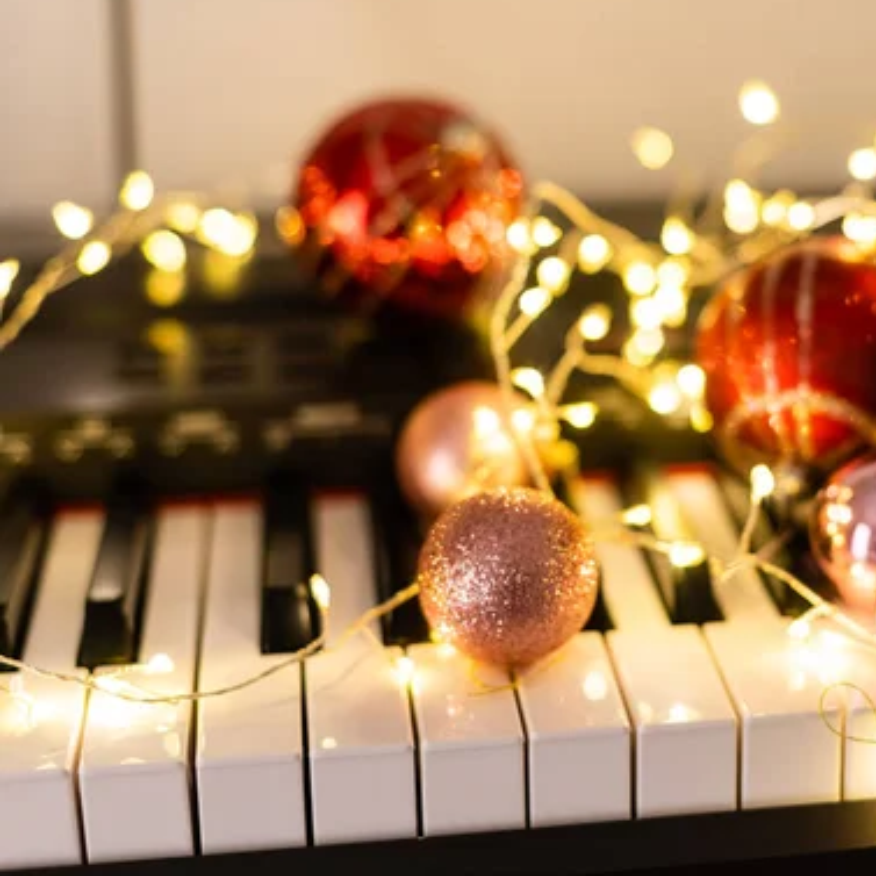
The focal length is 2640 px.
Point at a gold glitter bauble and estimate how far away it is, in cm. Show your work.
Pixel: (507, 577)
Edge pixels: (421, 598), (593, 554)
Span in the image = sqrt((593 - 421)^2 + (598 - 554)^2) = 178 px
Actual span: about 4.2 cm
Depth = focal length * actual span / span in the image = 2640 * 4.2 / 178 = 62.3 cm
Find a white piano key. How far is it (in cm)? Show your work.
Pixel: (149, 730)
Edge pixels: (121, 856), (187, 507)
Span in the image = sqrt((187 - 121)^2 + (856 - 507)^2) = 355 px
Actual span: about 8.1 cm
Depth = focal length * actual span / span in the image = 2640 * 8.1 / 355 = 60.2 cm
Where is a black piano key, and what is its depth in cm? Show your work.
Pixel: (117, 582)
Edge pixels: (103, 665), (133, 486)
Span in the image = sqrt((133 - 103)^2 + (665 - 486)^2) = 181 px
Actual span: about 4.5 cm
Depth = focal length * actual span / span in the image = 2640 * 4.5 / 181 = 65.6 cm
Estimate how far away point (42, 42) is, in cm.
82.2
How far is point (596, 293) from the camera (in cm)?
77.4
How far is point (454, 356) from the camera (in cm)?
74.9
